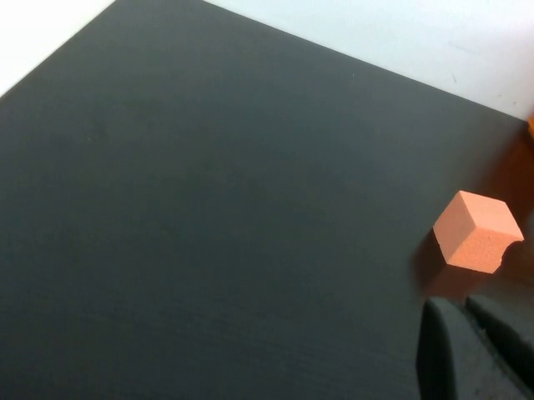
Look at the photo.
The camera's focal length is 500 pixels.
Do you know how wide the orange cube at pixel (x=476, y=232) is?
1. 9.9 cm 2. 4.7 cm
2
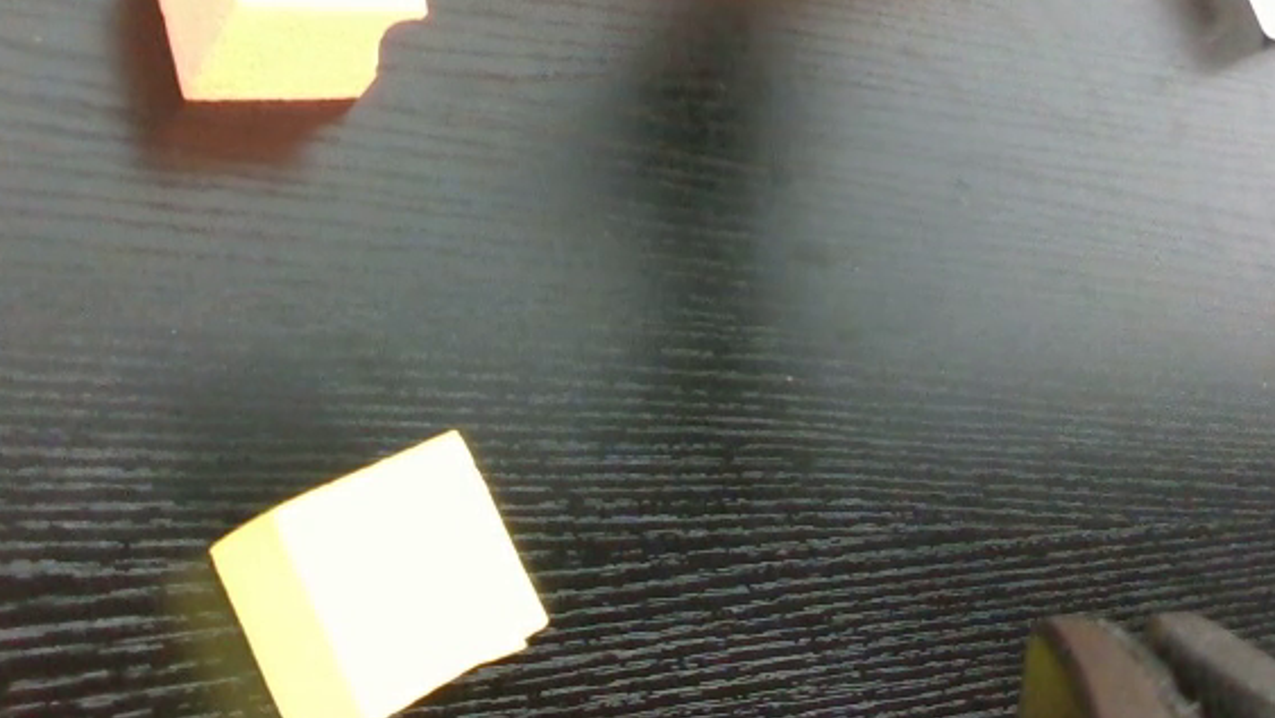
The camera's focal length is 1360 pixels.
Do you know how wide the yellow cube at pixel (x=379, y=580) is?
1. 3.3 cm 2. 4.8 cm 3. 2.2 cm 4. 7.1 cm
2
